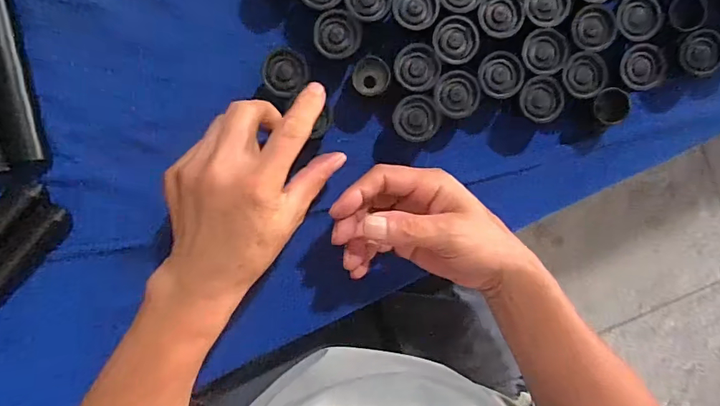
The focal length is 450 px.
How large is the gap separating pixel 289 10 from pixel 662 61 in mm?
295

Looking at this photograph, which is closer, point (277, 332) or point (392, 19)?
point (392, 19)

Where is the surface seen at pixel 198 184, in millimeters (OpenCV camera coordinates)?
(-102, -12, 294)

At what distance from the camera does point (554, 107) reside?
344mm

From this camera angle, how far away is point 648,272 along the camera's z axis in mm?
1083

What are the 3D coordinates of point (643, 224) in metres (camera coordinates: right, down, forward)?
(0.695, 0.052, 1.073)

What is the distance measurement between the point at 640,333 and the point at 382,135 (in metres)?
1.088

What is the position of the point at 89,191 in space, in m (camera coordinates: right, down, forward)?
(-0.219, -0.009, 0.381)

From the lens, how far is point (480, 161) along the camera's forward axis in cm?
38.1

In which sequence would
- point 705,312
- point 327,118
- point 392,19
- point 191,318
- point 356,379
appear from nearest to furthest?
point 191,318 → point 392,19 → point 327,118 → point 356,379 → point 705,312

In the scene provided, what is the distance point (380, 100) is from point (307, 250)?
141 millimetres

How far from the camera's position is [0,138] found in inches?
14.05

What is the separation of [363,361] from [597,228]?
0.870 m

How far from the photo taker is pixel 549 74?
0.337 m

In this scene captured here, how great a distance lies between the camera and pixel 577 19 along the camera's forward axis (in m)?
0.334

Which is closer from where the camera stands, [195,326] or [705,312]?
[195,326]

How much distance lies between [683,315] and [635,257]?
0.644 feet

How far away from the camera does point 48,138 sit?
37.0 centimetres

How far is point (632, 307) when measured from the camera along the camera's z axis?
110.4 centimetres

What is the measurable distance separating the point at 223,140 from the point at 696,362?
4.370 ft

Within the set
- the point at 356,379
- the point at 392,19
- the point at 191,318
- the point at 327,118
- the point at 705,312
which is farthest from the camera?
the point at 705,312

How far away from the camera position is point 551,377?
377 mm
